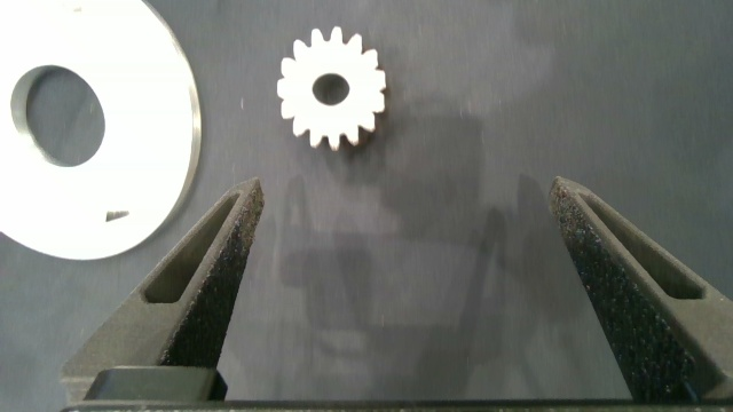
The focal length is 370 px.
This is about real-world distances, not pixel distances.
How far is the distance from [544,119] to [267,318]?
161mm

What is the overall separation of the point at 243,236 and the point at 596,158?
0.145 meters

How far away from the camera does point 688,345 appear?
6.8cm

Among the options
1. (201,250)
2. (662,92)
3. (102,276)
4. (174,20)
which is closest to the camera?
(201,250)

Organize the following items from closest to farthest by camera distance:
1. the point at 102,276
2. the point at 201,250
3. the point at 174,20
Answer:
the point at 201,250
the point at 174,20
the point at 102,276

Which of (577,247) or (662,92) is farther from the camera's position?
(662,92)

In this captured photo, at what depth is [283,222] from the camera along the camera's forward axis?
180 mm

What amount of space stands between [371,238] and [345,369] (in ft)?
0.229

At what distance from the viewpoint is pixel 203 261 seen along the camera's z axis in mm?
88

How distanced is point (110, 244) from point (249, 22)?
0.421 feet

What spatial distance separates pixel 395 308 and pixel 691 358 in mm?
124

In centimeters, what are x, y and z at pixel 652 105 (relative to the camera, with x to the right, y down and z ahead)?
(11.5, -4.1, 15.1)

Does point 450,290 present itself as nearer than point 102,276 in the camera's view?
Yes

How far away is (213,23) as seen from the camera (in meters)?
0.168

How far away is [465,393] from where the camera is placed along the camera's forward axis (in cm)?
18.2

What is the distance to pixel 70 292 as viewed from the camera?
202mm

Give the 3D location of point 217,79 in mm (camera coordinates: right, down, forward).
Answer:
(-72, -59, 172)

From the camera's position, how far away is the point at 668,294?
0.275 feet

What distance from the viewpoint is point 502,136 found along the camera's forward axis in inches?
6.32

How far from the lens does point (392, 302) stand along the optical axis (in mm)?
179

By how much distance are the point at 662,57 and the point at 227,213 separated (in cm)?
17.5

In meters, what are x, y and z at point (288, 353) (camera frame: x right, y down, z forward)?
(-0.043, 0.075, 0.191)

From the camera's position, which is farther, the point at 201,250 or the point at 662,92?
the point at 662,92
